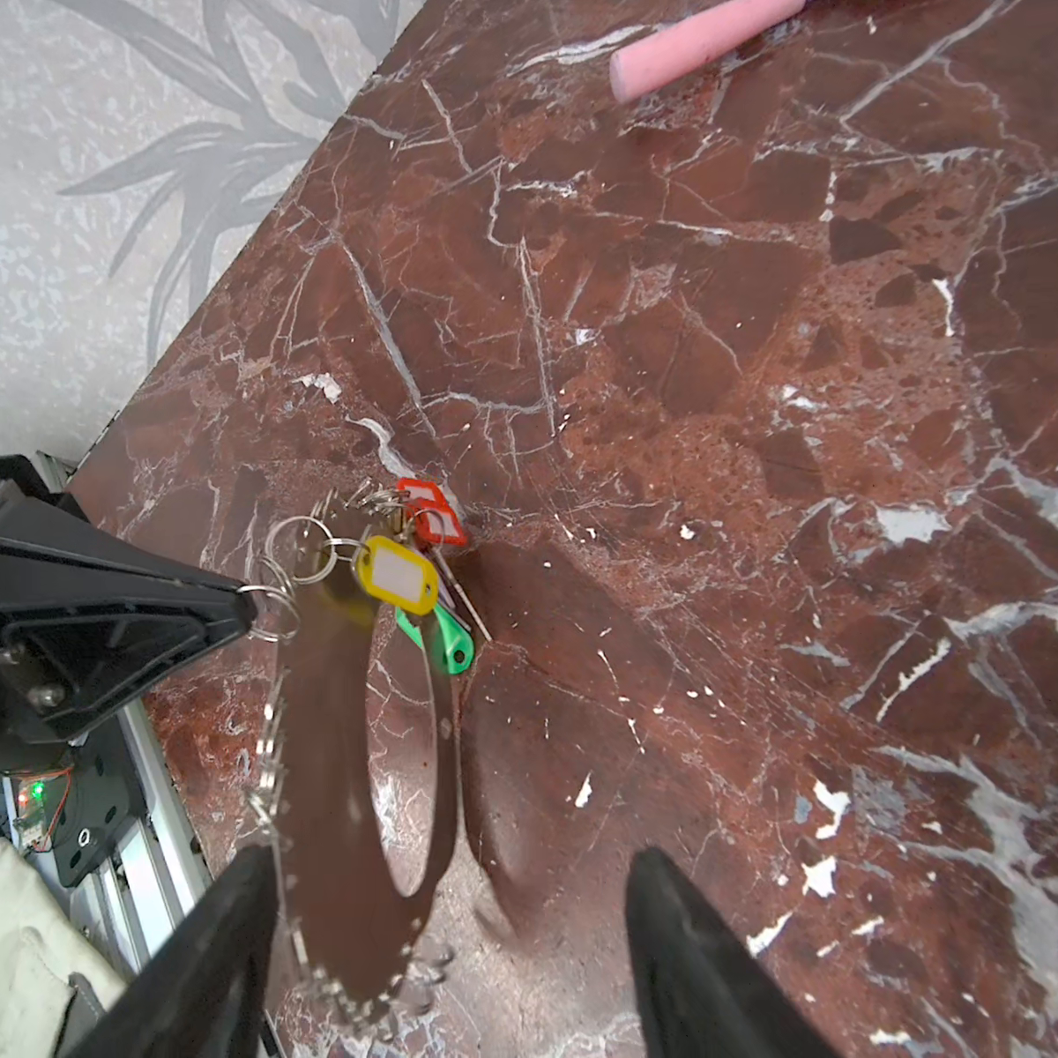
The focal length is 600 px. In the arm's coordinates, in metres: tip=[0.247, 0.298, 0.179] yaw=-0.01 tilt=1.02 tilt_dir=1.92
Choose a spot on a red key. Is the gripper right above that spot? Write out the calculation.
Red key: pixel (433, 523)
Where the gripper would land: (654, 858)
Offset right in the picture ~ -0.071 m
Offset up in the picture ~ 0.131 m
Picture right, in the arm's axes = (cos(yaw), sin(yaw)) = (cos(-0.01), sin(-0.01)) = (1.000, -0.010)
Picture up, in the arm's axes = (-sin(yaw), cos(yaw)) = (0.010, 1.000)
Move = offset right * picture right + offset up * picture up = -0.071 * (1.000, -0.010) + 0.131 * (0.010, 1.000) = (-0.070, 0.132) m
Target = tip + move = (0.247, 0.298) + (-0.070, 0.132) = (0.177, 0.430) m
Length of the move = sqrt((-0.070)**2 + 0.132**2) = 0.149 m
Lined up (within 0.02 m)? 0.149 >= 0.02, so no
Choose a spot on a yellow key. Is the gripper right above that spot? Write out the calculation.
Yellow key: pixel (398, 572)
Where the gripper would land: (654, 858)
Offset right in the picture ~ -0.069 m
Offset up in the picture ~ 0.095 m
Picture right, in the arm's axes = (cos(yaw), sin(yaw)) = (cos(-0.01), sin(-0.01)) = (1.000, -0.010)
Picture up, in the arm's axes = (-sin(yaw), cos(yaw)) = (0.010, 1.000)
Move = offset right * picture right + offset up * picture up = -0.069 * (1.000, -0.010) + 0.095 * (0.010, 1.000) = (-0.068, 0.096) m
Target = tip + move = (0.247, 0.298) + (-0.068, 0.096) = (0.179, 0.394) m
Length of the move = sqrt((-0.068)**2 + 0.096**2) = 0.118 m
Lined up (within 0.02 m)? 0.118 >= 0.02, so no
